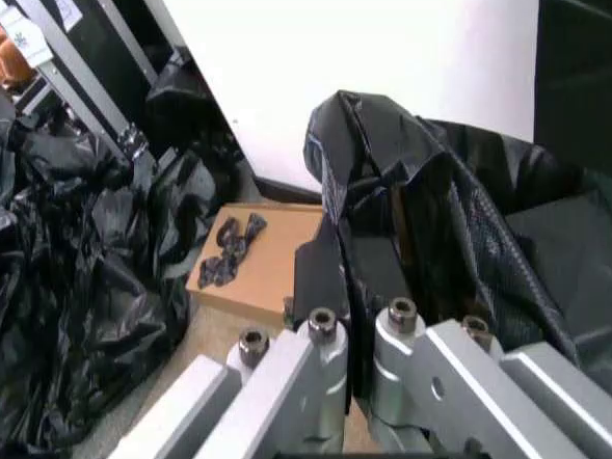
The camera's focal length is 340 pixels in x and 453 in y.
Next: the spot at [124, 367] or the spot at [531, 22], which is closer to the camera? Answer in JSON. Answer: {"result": "spot at [531, 22]"}
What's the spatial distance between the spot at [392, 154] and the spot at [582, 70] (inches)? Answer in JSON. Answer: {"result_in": 9.9}
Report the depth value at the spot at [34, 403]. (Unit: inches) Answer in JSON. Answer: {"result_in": 30.2}
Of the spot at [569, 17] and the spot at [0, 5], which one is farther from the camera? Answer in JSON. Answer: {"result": "spot at [0, 5]"}
